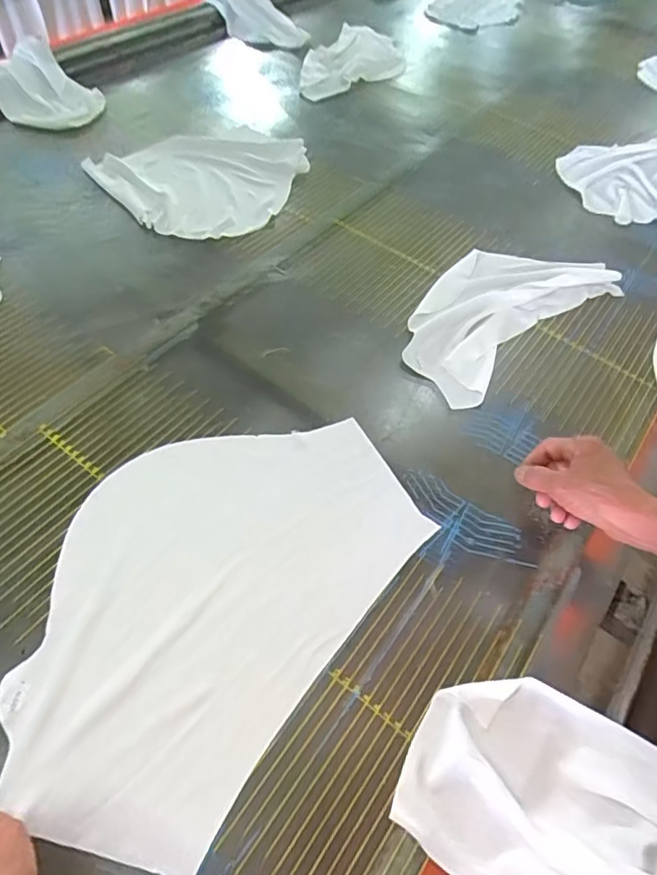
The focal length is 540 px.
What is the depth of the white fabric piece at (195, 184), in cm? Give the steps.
Edge pixels: (87, 174), (306, 150)
Real span ≈ 33.3 cm
Span in the image = √((306 − 87)² + (174 − 150)²) = 220 px
Depth = focal length × real span / span in the image = 540 × 33.3 / 220 = 81.7 cm
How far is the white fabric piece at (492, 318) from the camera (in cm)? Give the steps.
Edge pixels: (448, 407), (621, 273)
Real span ≈ 28.2 cm
Span in the image = √((621 − 448)² + (407 − 273)²) = 219 px
Depth = focal length × real span / span in the image = 540 × 28.2 / 219 = 69.5 cm
